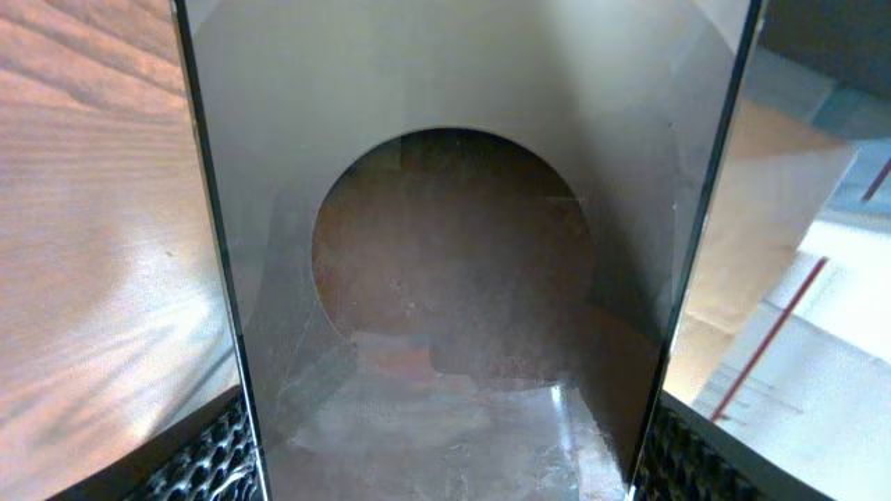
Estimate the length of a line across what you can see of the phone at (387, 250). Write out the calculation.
Real span ≈ 7.7 cm
Edges: (219, 250), (695, 250)
Span in the image = 695 - 219 = 476 px
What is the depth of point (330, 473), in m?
0.095
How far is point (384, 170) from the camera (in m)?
0.068
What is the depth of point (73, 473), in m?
0.341
